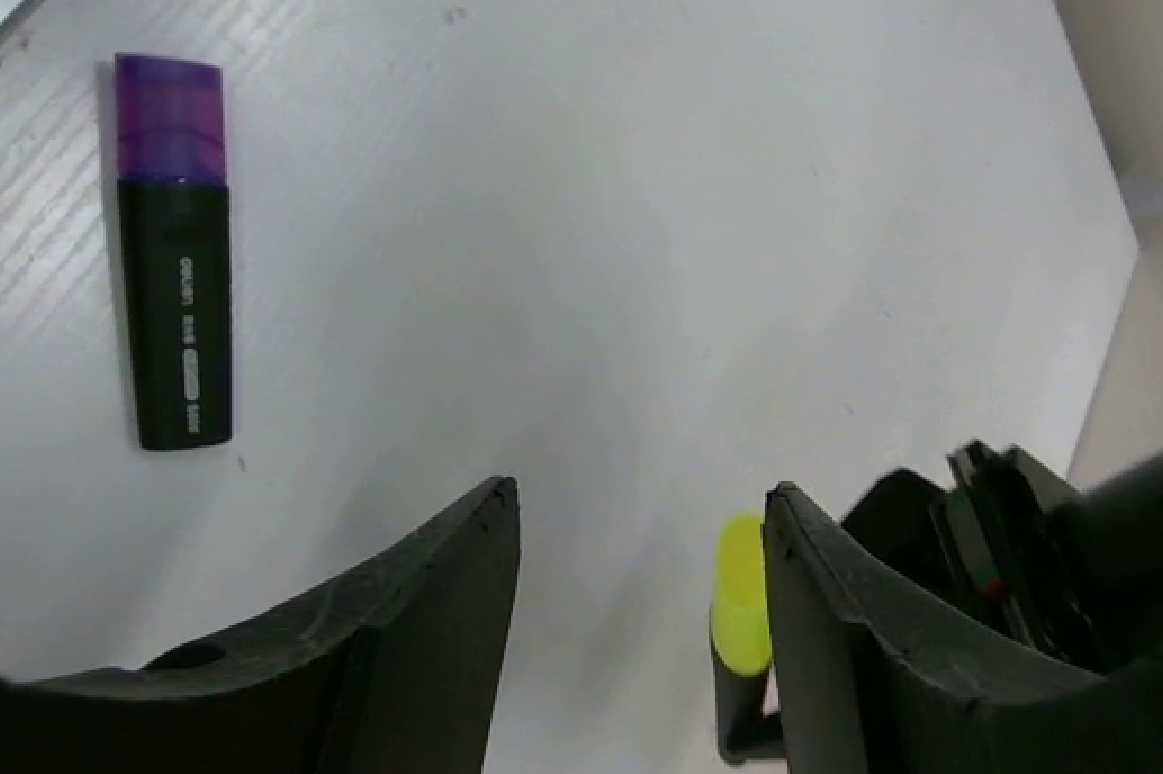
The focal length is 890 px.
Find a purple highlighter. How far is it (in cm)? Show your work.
Position in the image: (169, 100)
Edges: (168, 59), (184, 446)
Size in pixels = sqrt((184 - 168)**2 + (446 - 59)**2) = 387 px
Physical size ~ 10.3 cm
Distance = focal length * physical size / size in pixels = 890 * 10.3 / 387 = 23.7 cm
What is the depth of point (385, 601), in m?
0.09
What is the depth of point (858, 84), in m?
0.47
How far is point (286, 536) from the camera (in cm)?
27.5
